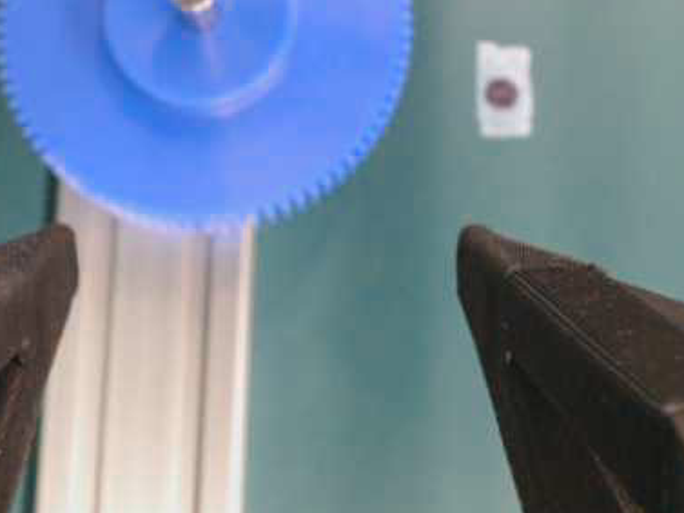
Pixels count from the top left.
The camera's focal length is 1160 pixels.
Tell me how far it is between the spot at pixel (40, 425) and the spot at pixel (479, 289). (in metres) 0.236 m
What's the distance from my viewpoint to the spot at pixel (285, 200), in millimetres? 328 mm
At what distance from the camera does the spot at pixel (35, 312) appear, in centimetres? 14.2 cm
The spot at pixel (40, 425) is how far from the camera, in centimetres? 35.9 cm
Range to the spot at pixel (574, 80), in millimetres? 382 mm
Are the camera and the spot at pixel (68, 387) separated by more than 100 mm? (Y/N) Y
